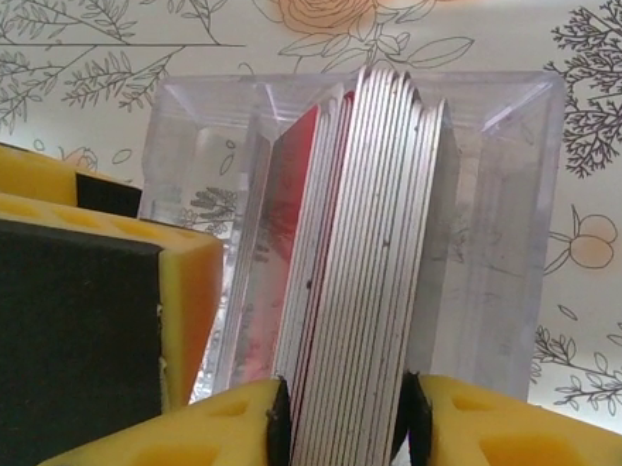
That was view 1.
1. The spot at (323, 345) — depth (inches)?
3.6 inches.
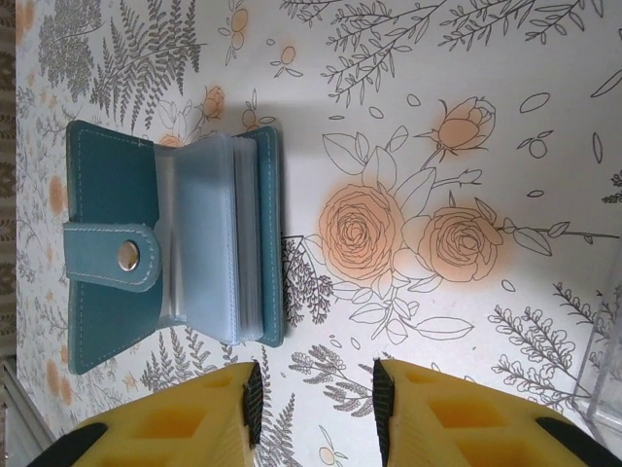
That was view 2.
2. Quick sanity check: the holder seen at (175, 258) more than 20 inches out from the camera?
Nope.
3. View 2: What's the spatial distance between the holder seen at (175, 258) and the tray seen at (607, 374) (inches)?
7.1 inches.
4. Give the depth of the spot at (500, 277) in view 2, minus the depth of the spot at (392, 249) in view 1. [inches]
1.2 inches.
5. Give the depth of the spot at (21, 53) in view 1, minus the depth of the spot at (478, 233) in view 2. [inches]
3.9 inches.
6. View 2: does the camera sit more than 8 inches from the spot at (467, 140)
Nope.
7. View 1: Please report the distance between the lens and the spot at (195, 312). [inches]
4.2 inches.
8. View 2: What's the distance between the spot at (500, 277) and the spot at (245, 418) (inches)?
3.6 inches.
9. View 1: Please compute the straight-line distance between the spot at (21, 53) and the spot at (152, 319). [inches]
7.2 inches.
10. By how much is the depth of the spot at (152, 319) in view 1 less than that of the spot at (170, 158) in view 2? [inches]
3.7 inches.
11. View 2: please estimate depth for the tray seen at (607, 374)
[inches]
4.2 inches.
